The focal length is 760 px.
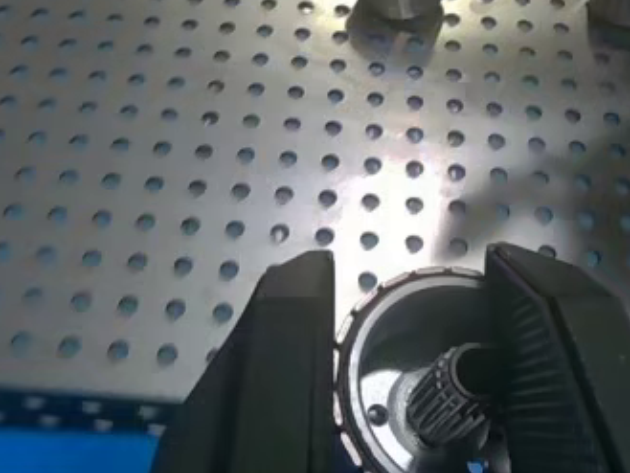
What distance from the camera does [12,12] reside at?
0.289 meters

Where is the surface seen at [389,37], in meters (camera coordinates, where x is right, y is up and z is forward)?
(0.029, 0.078, 0.291)

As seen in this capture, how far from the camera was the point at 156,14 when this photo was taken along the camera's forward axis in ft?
0.950

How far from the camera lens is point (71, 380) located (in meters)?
0.221

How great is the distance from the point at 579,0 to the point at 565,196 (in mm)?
100

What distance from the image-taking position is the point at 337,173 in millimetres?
260

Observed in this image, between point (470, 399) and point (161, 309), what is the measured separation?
160 mm

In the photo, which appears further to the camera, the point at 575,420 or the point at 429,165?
the point at 429,165

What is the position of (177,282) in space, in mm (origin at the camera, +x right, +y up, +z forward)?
(-43, -14, 236)

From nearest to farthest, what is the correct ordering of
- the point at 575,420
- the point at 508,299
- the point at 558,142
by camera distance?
the point at 575,420 < the point at 508,299 < the point at 558,142

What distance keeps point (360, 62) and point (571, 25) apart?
88mm

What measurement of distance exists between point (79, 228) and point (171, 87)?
6.5cm

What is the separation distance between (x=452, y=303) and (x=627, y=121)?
206 millimetres

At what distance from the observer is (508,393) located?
0.086m

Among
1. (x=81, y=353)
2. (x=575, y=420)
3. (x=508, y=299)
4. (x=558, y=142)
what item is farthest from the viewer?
(x=558, y=142)

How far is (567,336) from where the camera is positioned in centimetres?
7.6

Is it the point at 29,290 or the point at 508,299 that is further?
the point at 29,290

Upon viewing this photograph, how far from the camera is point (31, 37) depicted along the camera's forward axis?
28.3 cm

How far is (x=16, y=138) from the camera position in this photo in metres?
0.260

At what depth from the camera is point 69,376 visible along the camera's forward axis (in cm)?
22.1

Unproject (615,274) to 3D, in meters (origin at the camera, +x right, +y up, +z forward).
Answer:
(0.097, -0.012, 0.241)

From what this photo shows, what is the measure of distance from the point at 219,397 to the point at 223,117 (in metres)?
0.204

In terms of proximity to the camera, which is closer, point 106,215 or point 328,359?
point 328,359
